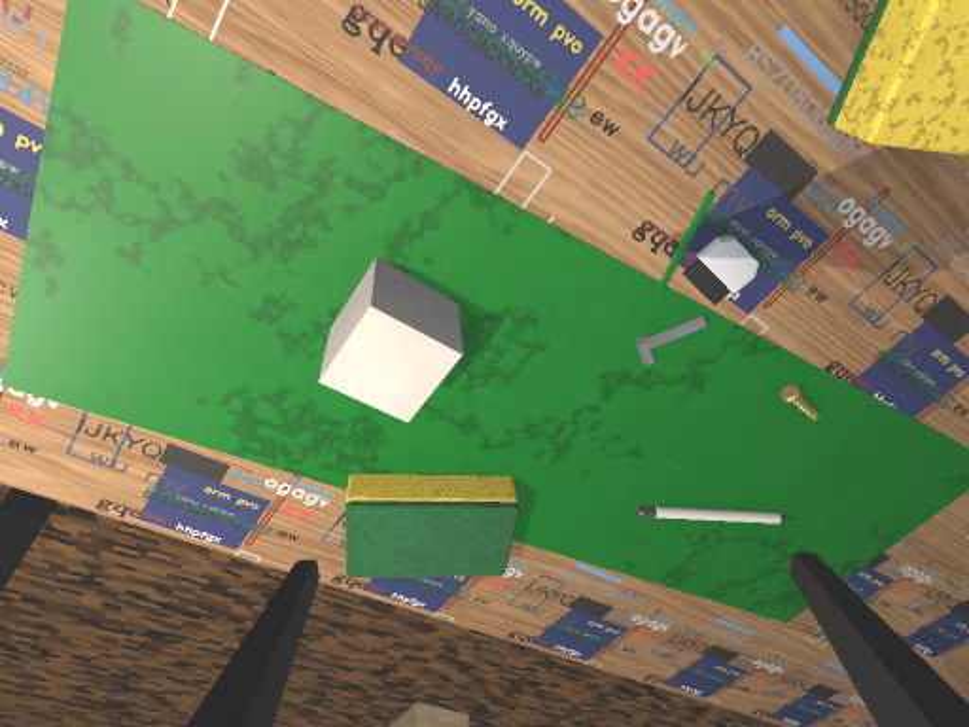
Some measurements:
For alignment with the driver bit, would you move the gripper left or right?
Right.
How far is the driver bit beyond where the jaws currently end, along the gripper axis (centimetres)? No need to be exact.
23 cm.
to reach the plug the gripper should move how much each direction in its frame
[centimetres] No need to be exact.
Right: 11 cm, then up: 0 cm, then forward: 23 cm.
